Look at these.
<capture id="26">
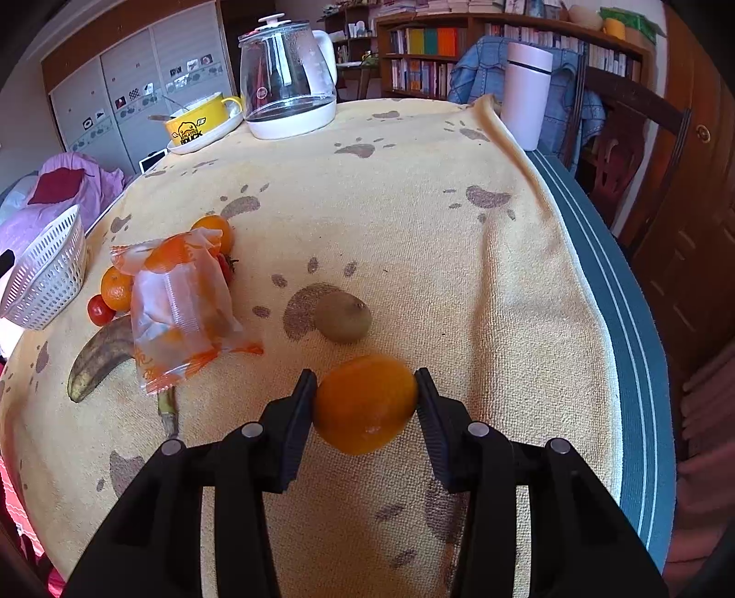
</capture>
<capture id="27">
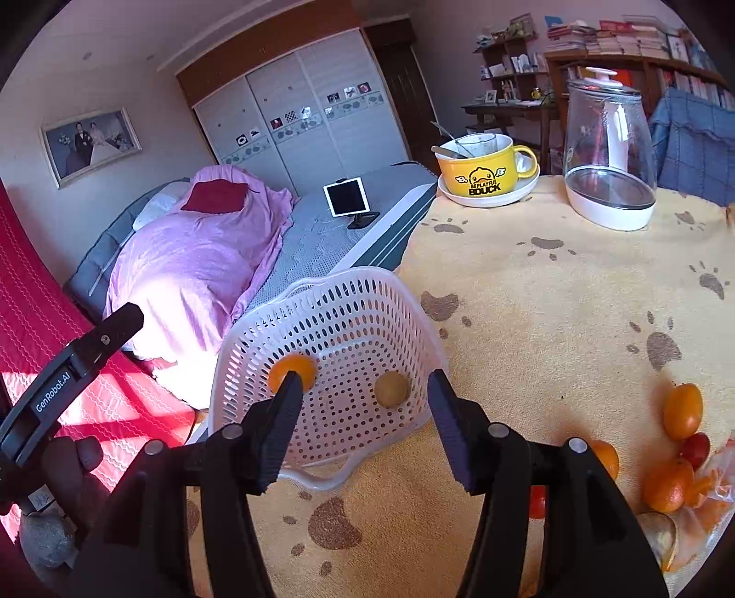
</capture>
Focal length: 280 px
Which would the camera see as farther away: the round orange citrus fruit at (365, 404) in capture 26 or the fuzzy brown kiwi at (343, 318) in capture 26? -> fuzzy brown kiwi
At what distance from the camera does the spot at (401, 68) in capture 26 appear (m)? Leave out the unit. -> 1.334
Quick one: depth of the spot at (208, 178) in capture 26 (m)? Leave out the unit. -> 0.294
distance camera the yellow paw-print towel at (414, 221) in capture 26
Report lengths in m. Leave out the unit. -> 0.209
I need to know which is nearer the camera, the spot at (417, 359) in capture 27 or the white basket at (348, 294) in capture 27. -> spot at (417, 359) in capture 27
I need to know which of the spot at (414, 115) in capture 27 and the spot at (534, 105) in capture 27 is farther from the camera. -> spot at (414, 115) in capture 27
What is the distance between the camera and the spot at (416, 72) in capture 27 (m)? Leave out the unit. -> 3.854
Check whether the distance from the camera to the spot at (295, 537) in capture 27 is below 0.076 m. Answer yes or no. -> no
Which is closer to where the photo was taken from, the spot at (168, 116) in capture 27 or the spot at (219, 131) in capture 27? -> spot at (168, 116) in capture 27
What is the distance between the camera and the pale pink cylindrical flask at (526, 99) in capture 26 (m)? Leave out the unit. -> 0.255
